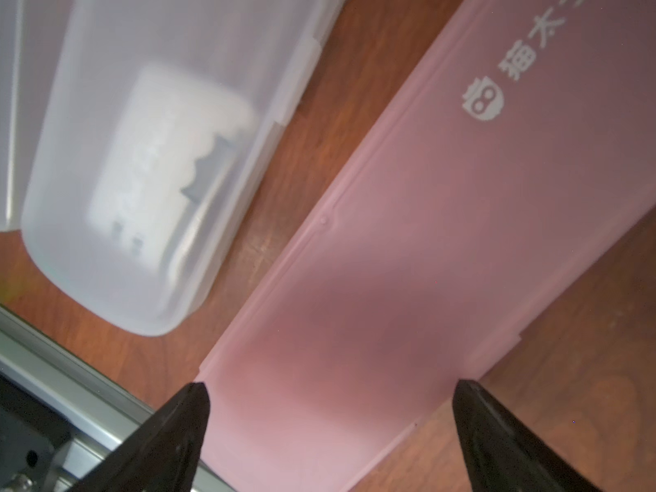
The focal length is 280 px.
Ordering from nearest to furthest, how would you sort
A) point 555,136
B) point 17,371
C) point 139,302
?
point 555,136, point 139,302, point 17,371

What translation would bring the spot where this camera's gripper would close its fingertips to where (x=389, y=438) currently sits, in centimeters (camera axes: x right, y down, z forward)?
(2.3, 2.8, 2.3)

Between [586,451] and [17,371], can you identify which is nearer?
[586,451]

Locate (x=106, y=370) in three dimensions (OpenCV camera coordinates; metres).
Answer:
(-0.108, 0.057, 0.140)

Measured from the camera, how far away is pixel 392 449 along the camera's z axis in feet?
0.393

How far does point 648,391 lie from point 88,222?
0.218 m

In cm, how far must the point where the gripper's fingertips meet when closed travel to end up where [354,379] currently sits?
2.1

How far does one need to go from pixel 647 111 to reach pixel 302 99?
0.367ft

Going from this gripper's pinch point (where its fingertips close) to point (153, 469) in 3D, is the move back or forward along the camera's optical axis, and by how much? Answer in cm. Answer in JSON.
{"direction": "back", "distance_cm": 2.4}

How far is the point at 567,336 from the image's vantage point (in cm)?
10.0

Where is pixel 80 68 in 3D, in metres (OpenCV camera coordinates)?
(-0.090, -0.060, 0.103)

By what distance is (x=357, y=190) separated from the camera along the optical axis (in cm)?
10.0

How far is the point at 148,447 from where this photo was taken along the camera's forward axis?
7.0cm

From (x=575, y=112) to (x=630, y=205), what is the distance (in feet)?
0.115

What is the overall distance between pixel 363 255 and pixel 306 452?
9.0cm

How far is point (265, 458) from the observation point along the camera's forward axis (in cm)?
13.0

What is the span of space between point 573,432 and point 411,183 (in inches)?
4.45

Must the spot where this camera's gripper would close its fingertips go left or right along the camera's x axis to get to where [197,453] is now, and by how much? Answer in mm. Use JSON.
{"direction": "left", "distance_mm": 46}

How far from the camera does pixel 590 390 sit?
0.102 metres

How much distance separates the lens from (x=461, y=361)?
0.107 metres

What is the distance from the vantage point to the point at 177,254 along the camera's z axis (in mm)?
105

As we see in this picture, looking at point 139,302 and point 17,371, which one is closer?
point 139,302

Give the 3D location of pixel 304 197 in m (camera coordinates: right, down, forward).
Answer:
(-0.009, -0.017, 0.105)

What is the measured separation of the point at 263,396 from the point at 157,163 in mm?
98

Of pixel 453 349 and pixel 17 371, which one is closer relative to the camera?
pixel 453 349

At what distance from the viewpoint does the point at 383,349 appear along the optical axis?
11.0 cm

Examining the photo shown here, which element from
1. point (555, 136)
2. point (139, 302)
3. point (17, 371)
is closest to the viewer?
point (555, 136)
